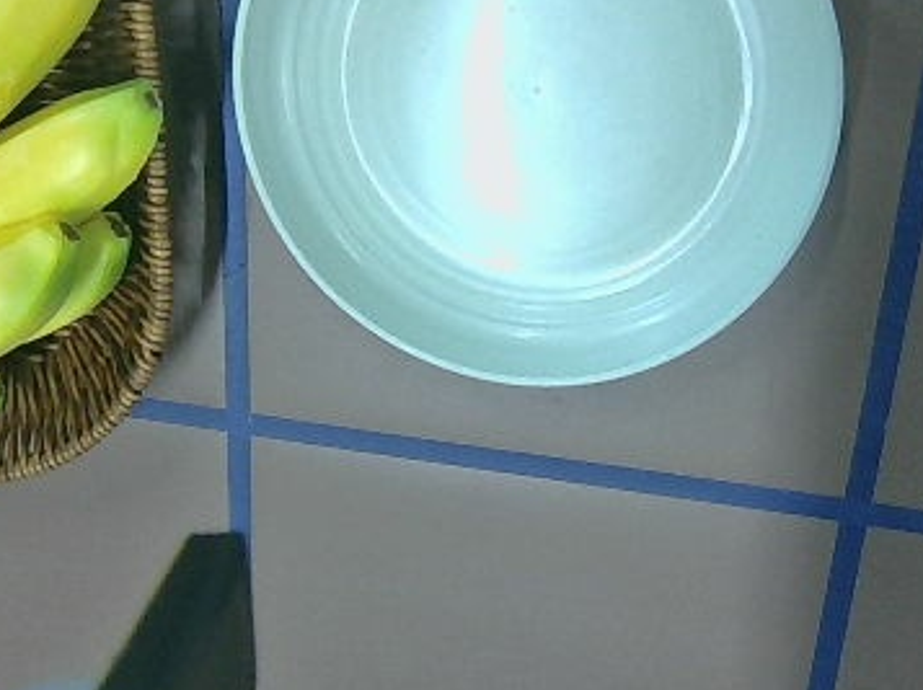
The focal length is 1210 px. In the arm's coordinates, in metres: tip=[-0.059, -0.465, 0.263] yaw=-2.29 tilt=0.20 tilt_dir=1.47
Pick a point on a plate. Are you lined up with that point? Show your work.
Plate: at (536, 78)
Going straight down, the gripper lands at: (698, 135)
Gap right in the image ≈ -0.054 m
Gap up in the image ≈ 0.018 m
Image right, in the arm's axes = (cos(yaw), sin(yaw)) = (cos(-2.29), sin(-2.29)) = (-0.659, -0.752)
Image up, in the arm's axes = (-sin(yaw), cos(yaw)) = (0.752, -0.659)
Move = gap right × image right + gap up × image up = -0.054 × (-0.659, -0.752) + 0.018 × (0.752, -0.659) = (0.049, 0.029) m
New position = tip + move = (-0.059, -0.465) + (0.049, 0.029) = (-0.010, -0.436) m
Length of the move = √(0.049² + 0.029²) = 0.057 m
Lined up (within 0.02 m)? 0.057 ≥ 0.02, so no
